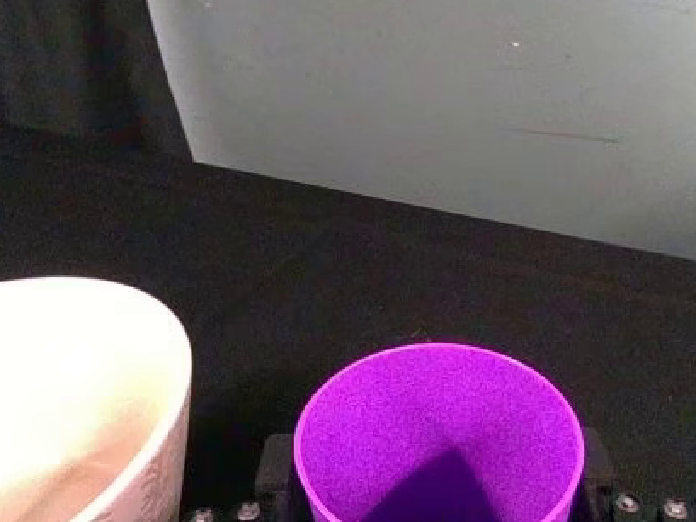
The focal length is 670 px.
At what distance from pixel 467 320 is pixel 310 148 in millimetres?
561

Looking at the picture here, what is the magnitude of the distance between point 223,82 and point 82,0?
7.51 inches

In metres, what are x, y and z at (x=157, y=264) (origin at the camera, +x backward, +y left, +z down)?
(-0.404, 0.112, 0.001)

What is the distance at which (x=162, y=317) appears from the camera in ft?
0.739

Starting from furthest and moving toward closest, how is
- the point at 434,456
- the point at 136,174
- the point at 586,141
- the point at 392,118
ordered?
the point at 392,118 > the point at 586,141 > the point at 136,174 > the point at 434,456

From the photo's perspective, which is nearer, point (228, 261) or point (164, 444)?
point (164, 444)

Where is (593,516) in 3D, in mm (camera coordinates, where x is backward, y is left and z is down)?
(-141, -51, 53)

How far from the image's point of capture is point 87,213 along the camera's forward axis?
0.473 m

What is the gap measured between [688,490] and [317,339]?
16.9 cm

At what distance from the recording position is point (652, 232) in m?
0.661

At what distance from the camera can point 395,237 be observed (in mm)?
395

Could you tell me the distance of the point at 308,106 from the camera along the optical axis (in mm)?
819

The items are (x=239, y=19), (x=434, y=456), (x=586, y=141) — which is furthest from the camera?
(x=239, y=19)

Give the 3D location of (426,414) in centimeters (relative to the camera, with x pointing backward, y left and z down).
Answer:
(-16.7, -1.9, 3.7)

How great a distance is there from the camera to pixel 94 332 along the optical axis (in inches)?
9.57

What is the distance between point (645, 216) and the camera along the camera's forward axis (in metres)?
0.657

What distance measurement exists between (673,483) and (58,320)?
0.226 metres

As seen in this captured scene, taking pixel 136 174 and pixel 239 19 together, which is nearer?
pixel 136 174

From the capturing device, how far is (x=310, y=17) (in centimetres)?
75.7

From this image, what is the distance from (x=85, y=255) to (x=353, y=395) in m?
0.312

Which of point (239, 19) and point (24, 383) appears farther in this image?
point (239, 19)

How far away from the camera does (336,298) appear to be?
0.353 meters

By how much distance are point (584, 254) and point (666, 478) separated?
5.75 inches
